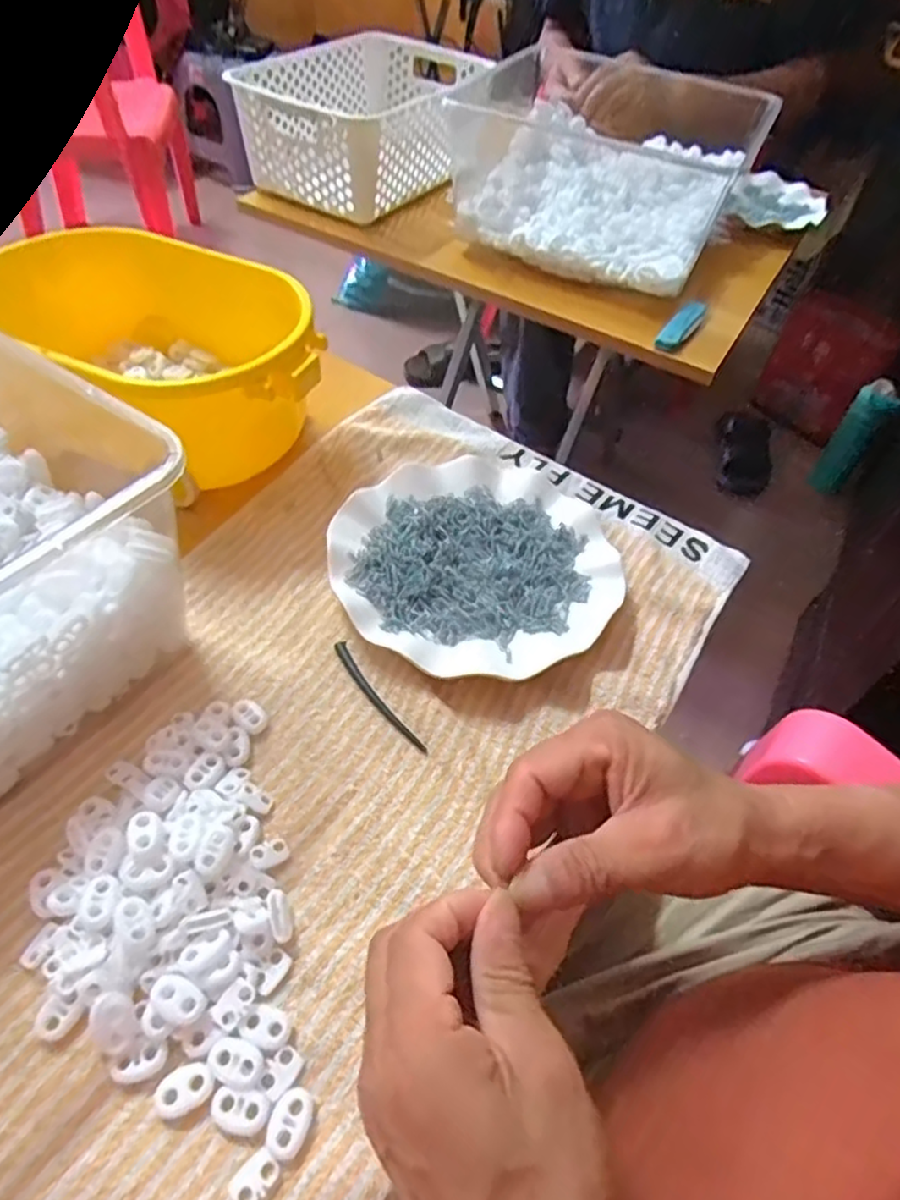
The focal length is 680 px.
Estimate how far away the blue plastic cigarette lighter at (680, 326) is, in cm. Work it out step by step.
Endpoints: (703, 302), (660, 350)
Physical span: about 6.5 cm
Apparent span = sqrt((703 - 660)^2 + (350 - 302)^2) = 64 px
Distance from the camera = focal length * physical span / apparent span = 680 * 6.5 / 64 = 69.1 cm
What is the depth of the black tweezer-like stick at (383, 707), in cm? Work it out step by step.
Endpoints: (337, 642), (423, 755)
Physical span: about 8.2 cm
Apparent span = sqrt((423 - 337)^2 + (755 - 642)^2) = 142 px
Distance from the camera = focal length * physical span / apparent span = 680 * 8.2 / 142 = 39.3 cm
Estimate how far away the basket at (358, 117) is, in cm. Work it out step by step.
Endpoints: (226, 70), (484, 70)
Physical span: about 31.9 cm
Apparent span = 484 - 226 = 258 px
Distance from the camera = focal length * physical span / apparent span = 680 * 31.9 / 258 = 84.1 cm
